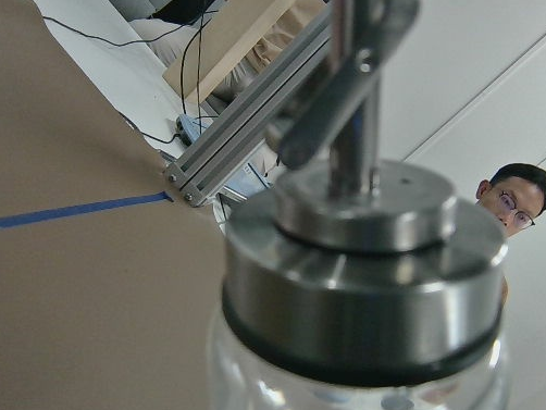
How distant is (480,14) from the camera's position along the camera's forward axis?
2.25 m

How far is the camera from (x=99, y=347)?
378 millimetres

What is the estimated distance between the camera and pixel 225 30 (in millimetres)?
1276

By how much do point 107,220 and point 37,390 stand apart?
20.8 centimetres

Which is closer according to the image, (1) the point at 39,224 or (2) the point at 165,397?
(2) the point at 165,397

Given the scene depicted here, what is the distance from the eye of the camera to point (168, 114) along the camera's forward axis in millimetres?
1161

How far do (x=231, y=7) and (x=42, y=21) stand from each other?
635 millimetres

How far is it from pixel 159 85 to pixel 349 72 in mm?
1157

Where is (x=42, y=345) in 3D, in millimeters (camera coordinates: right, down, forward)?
(-154, 94, 344)

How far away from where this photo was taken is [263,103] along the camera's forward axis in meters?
0.60

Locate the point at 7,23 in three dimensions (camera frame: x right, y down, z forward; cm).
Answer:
(-33.0, -22.6, 63.8)

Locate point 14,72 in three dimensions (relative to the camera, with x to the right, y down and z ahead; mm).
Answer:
(-288, -148, 572)

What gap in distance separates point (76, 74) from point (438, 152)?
1.98 meters

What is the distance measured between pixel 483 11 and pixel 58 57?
2.11 meters

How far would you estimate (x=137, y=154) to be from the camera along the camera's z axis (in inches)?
25.36

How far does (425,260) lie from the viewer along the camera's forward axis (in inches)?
8.02

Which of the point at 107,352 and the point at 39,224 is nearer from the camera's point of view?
the point at 107,352

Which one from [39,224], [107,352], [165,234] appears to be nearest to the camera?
[107,352]

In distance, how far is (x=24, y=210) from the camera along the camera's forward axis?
0.42 meters

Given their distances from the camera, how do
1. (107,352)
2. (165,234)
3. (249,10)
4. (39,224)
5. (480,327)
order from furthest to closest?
(249,10), (165,234), (39,224), (107,352), (480,327)

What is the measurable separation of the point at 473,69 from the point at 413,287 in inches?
93.02

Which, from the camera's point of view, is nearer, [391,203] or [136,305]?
[391,203]

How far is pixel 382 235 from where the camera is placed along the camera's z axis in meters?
0.19
